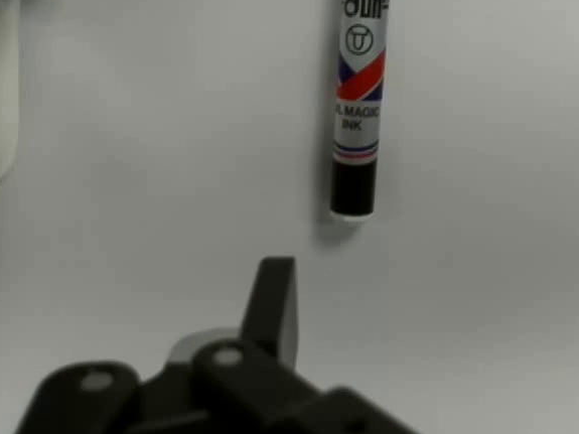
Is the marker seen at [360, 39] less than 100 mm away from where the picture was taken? no
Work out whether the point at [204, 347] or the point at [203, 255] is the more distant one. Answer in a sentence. Between the point at [204, 347] and the point at [203, 255], the one lying at greater depth is the point at [203, 255].
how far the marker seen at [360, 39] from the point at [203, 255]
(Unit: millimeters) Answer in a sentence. Taking depth into account, the marker seen at [360, 39] and the point at [203, 255] are 98 mm apart.
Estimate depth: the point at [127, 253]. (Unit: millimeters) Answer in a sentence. The point at [127, 253] has a depth from the camera of 276 mm.
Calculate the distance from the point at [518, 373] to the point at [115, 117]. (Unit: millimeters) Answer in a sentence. The point at [518, 373] and the point at [115, 117] sit about 184 mm from each other.
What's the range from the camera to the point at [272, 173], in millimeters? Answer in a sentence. The camera is separated from the point at [272, 173] by 266 mm.
